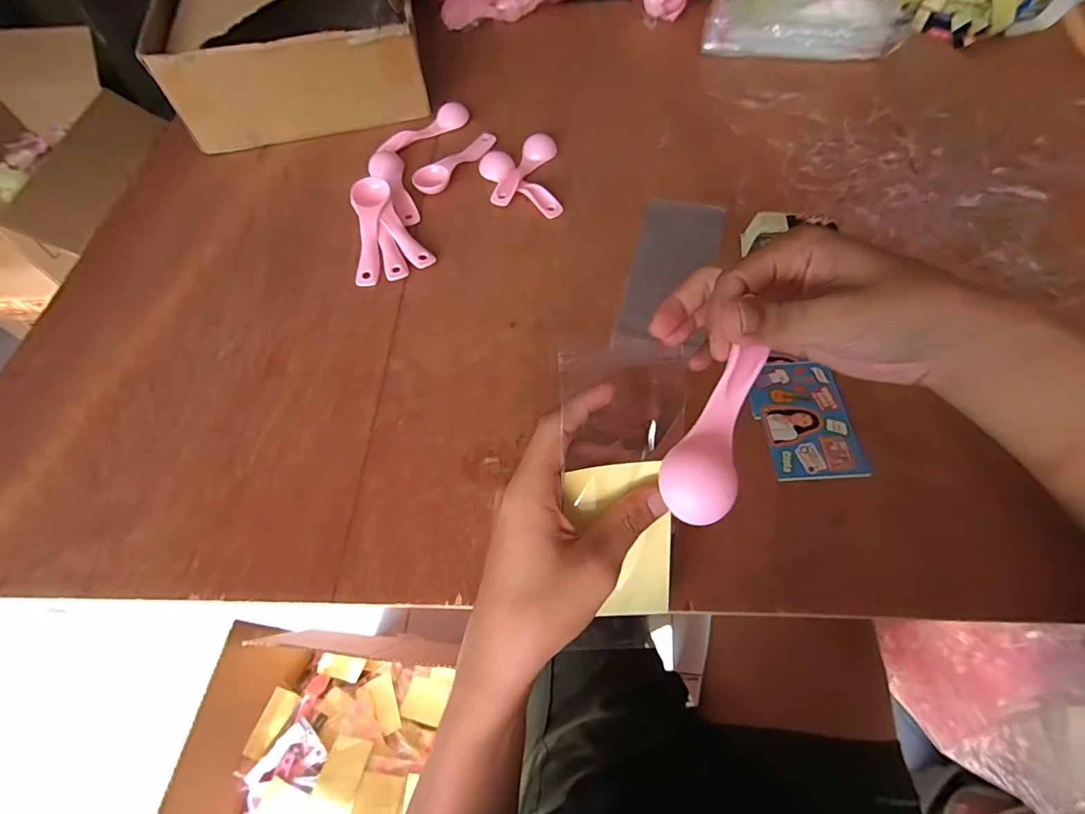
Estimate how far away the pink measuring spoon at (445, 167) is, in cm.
49.6
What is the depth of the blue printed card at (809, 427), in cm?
34.2
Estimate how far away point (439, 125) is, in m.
0.533
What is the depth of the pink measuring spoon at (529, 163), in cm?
48.8
